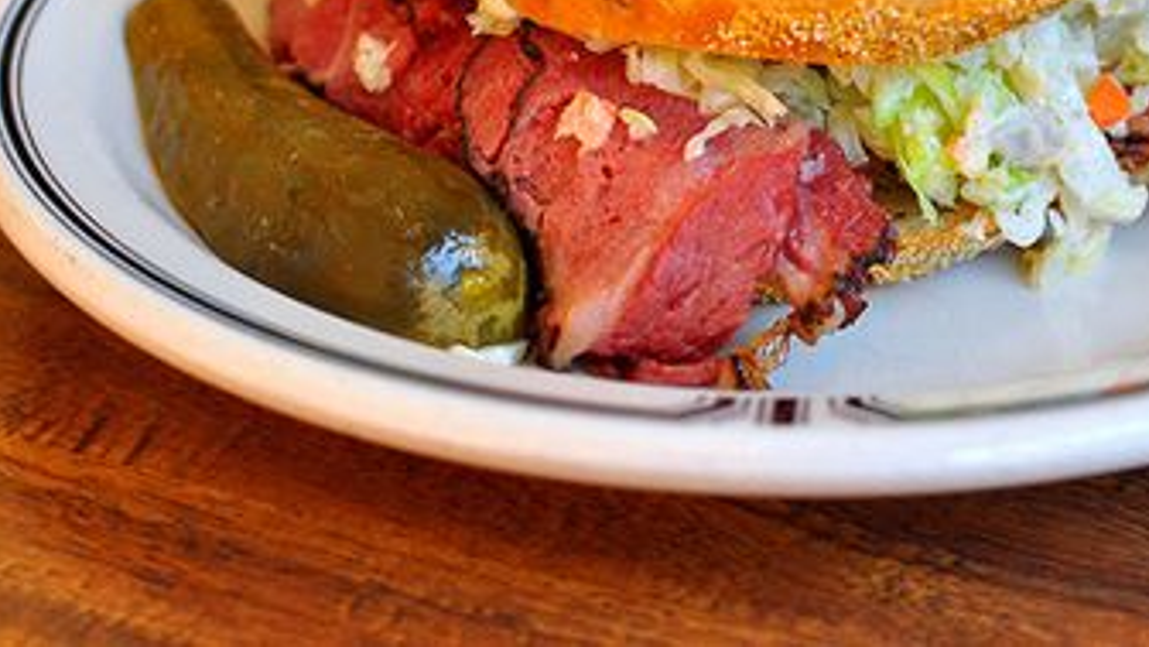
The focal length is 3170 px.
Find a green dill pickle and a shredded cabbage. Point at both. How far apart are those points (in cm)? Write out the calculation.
Green dill pickle: at (316, 186), depth ≈ 41.7 cm
Shredded cabbage: at (1017, 104), depth ≈ 45.1 cm
Difference across the image ≈ 9.6 cm
Depth difference = 45.1 − 41.7 = 3.4 cm
Straight-line distance = √(difference across the image² + depth difference²) = √(9.6² + 3.4²) = 10.2 cm
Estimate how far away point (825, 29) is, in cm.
42.1
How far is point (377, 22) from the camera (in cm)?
47.2
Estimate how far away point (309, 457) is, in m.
0.40
